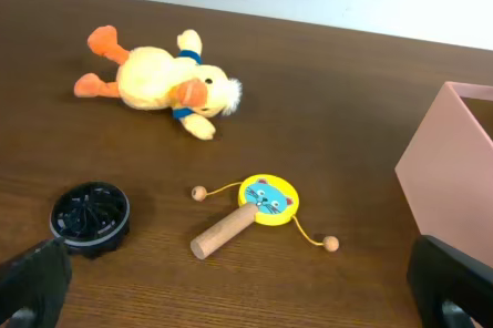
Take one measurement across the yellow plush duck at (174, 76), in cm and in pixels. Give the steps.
True span ≈ 15.3 cm
Opposite edges: (89, 47), (239, 99)
Span in pixels = √((239 − 89)² + (99 − 47)²) = 159 px
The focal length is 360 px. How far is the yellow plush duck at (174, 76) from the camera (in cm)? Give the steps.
Distance from the camera = focal length × true span ÷ span in pixels = 360 × 15.3 ÷ 159 = 34.6 cm
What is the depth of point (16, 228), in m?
0.252
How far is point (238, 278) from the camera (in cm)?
24.5
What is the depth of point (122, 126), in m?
0.347
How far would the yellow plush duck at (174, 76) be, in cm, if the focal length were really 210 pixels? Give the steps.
Distance from the camera = focal length × true span ÷ span in pixels = 210 × 15.3 ÷ 159 = 20.2 cm
